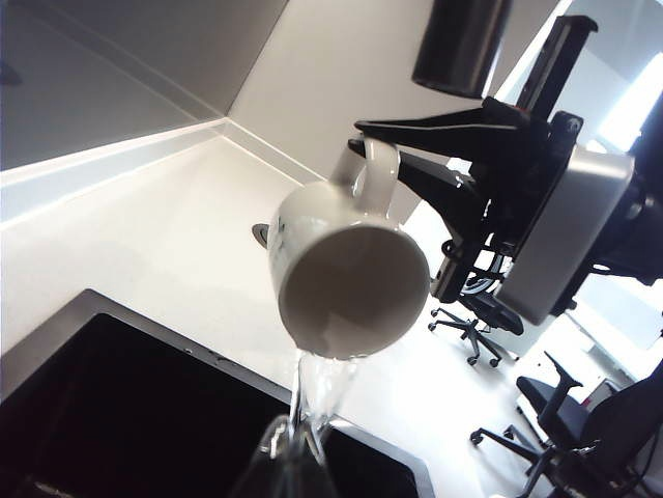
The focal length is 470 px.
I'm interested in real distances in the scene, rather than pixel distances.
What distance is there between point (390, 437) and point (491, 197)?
0.358 metres

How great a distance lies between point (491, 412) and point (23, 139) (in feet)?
9.188

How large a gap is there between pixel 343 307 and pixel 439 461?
35.5cm

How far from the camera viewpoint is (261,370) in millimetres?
505

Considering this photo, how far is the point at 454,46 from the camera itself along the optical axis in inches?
5.66

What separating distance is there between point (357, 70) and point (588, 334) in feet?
8.921

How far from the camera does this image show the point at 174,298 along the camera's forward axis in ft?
1.749

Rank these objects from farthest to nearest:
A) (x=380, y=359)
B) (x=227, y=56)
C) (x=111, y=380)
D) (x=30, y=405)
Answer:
(x=227, y=56)
(x=380, y=359)
(x=111, y=380)
(x=30, y=405)

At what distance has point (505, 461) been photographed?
237.5 centimetres

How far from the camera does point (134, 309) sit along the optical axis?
18.73 inches

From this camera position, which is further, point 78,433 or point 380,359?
point 380,359

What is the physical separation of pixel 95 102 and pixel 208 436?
427mm

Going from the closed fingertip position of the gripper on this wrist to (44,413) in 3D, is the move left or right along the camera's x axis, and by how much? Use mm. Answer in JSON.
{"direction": "left", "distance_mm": 205}

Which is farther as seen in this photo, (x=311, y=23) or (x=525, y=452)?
(x=525, y=452)

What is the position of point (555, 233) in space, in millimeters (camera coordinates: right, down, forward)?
(91, -7, 200)

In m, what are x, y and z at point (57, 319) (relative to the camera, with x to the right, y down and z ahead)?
(-0.237, 0.058, 0.397)

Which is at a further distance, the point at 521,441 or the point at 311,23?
the point at 521,441

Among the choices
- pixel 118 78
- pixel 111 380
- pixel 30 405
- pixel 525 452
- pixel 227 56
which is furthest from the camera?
pixel 525 452

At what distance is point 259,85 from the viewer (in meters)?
1.302

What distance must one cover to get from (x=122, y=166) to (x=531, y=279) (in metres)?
0.679

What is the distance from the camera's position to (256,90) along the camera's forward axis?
1.307m

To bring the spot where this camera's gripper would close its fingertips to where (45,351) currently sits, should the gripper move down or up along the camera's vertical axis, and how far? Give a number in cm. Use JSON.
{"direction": "down", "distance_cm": 3.9}

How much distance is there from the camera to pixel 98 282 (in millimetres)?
481

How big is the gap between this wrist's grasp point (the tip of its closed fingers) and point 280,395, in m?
0.402

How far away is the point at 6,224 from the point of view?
18.76 inches

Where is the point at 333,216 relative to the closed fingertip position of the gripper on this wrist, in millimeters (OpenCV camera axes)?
(5, -57, 170)

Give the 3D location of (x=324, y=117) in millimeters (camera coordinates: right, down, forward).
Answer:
(-44, -374, 1330)
